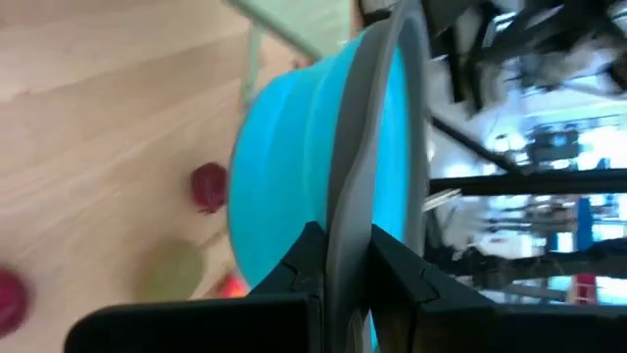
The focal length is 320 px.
(1) Is the spot at (413, 278) less than 0.03 meters out from the lens? Write 1 for yes and 0 for no.
Solution: 0
(2) Judge whether the spot at (525, 126) lies more than 2.3 meters away from the camera. Write 1 for yes and 0 for no.
Solution: 1
(3) Tell me the distance from the viewpoint to the spot at (93, 285). Use metres.
Solution: about 0.261 meters
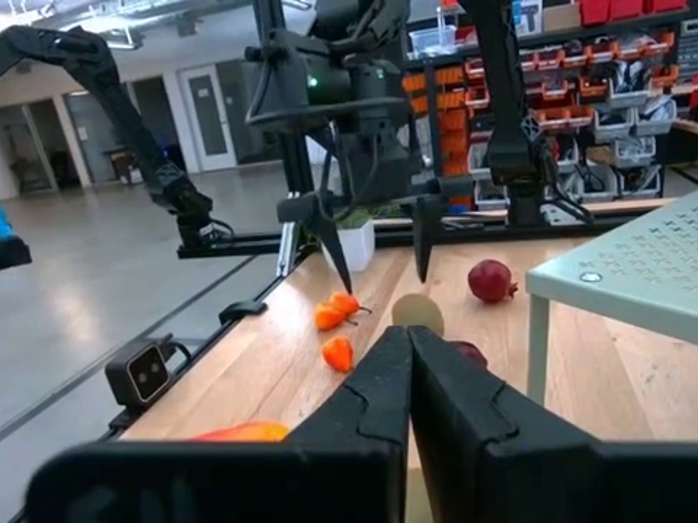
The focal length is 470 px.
(4) Is the spot at (358, 180) less than 1 meter out from the lens? Write 1 for yes and 0 for no.
Solution: 1
(5) Judge whether the spot at (487, 281) lies more than 0.93 meters away from the camera. Write 1 for yes and 0 for no.
Solution: 0
(6) Tell me the distance from the viewpoint to the spot at (482, 392). Use metres.
Solution: about 0.070 meters
